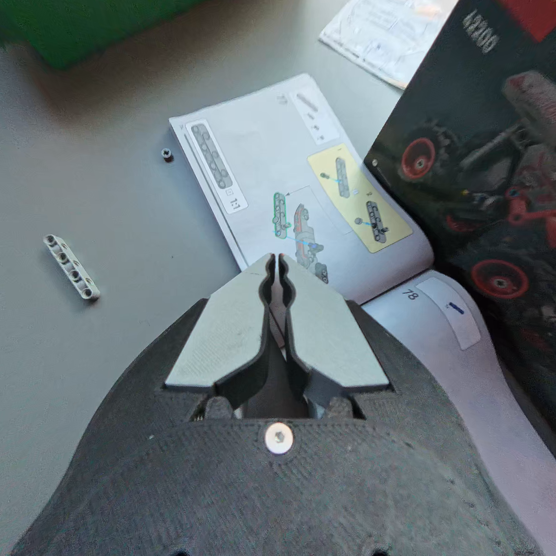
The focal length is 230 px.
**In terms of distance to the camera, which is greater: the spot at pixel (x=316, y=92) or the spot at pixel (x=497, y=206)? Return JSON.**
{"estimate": "spot at pixel (x=316, y=92)"}

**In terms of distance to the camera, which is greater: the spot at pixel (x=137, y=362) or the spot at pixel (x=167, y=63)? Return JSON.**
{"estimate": "spot at pixel (x=167, y=63)"}

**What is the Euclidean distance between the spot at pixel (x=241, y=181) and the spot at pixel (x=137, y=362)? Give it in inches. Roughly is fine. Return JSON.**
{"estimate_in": 6}

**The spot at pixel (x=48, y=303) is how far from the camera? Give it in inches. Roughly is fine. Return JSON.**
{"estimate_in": 6}

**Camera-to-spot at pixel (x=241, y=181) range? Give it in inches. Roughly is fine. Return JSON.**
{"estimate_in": 7}

